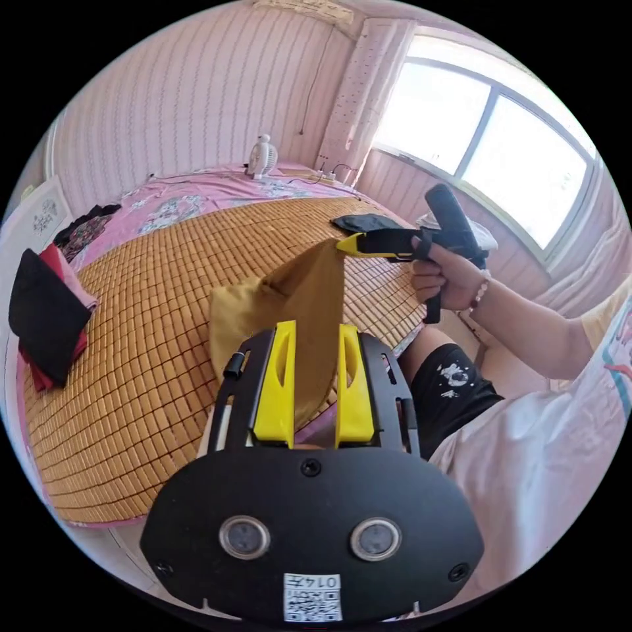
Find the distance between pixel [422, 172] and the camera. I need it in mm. The distance between the lens and pixel [422, 172] is 1133 mm.
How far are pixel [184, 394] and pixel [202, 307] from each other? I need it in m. The distance from pixel [184, 394] to pixel [202, 307] is 0.199 m.
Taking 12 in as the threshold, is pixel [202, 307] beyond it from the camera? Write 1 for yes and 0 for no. 1
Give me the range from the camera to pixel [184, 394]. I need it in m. Pixel [184, 394] sits 0.273 m from the camera.
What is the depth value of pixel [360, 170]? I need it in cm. Along the camera's viewing axis, pixel [360, 170] is 145.0 cm out.
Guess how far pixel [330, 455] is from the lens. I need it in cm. The depth of pixel [330, 455] is 5.0 cm.
